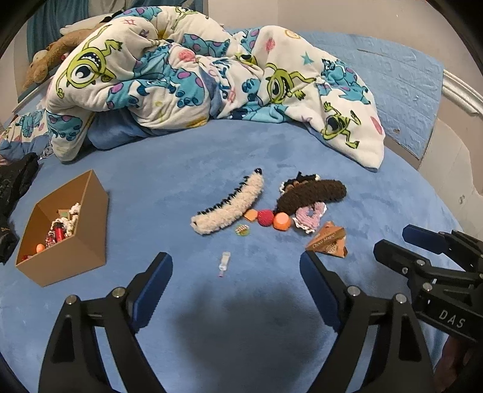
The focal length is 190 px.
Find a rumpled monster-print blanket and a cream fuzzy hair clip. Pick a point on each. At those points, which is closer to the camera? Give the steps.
Rumpled monster-print blanket: at (193, 79), depth ≈ 47.0 cm
Cream fuzzy hair clip: at (229, 209), depth ≈ 25.9 cm
Comparison: 25.9 < 47.0
Closer: cream fuzzy hair clip
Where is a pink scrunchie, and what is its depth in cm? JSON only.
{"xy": [312, 219], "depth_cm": 23.3}
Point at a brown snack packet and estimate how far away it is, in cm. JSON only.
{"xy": [327, 240], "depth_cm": 20.7}
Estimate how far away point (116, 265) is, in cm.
22.7
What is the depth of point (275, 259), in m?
0.23
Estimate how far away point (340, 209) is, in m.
0.27
